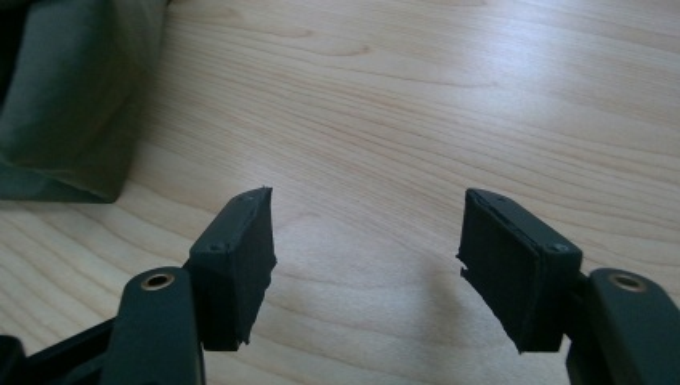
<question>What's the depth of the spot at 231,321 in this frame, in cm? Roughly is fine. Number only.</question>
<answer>7</answer>
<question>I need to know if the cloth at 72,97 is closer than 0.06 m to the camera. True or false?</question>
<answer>false</answer>
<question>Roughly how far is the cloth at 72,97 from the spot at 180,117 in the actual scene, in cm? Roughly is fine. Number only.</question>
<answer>6</answer>
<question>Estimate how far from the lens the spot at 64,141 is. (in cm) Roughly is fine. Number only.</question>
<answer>11</answer>
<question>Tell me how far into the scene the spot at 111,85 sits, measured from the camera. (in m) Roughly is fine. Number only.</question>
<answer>0.12</answer>
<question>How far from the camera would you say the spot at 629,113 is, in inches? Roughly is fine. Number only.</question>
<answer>6</answer>
